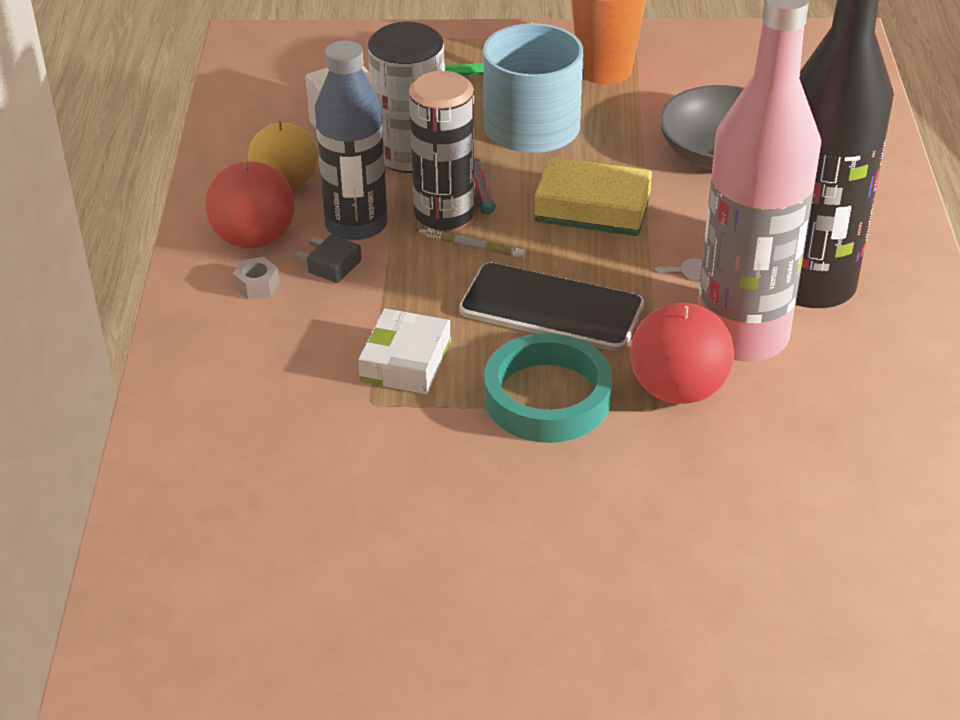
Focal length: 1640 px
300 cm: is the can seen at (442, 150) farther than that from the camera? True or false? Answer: False
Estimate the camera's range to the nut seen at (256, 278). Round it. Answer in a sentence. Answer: The nut seen at (256, 278) is at a depth of 135 cm.
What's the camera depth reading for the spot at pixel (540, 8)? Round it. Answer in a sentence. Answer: Relative to the camera, the spot at pixel (540, 8) sits at a depth of 312 cm.
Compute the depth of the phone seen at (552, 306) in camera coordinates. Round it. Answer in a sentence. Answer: The distance from the camera to the phone seen at (552, 306) comes out to 133 cm.
